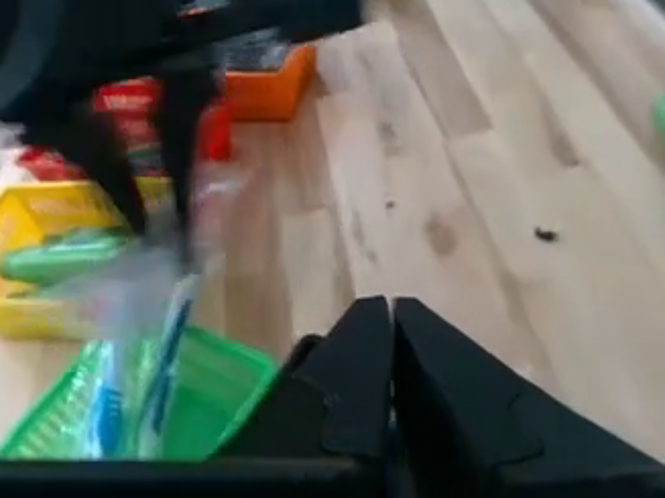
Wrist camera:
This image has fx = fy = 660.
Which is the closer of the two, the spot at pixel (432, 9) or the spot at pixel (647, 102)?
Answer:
The spot at pixel (647, 102).
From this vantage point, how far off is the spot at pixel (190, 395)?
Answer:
40.9 cm.
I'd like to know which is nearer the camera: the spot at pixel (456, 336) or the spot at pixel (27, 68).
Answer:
The spot at pixel (456, 336).
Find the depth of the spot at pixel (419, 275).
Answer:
44.2 cm.
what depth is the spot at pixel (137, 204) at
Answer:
24.6 cm.
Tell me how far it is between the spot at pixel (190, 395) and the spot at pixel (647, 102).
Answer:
40.4 cm.
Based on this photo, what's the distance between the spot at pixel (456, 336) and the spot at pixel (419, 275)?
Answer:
35.5 cm.
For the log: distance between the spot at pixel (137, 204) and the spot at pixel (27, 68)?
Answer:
7.7 cm.
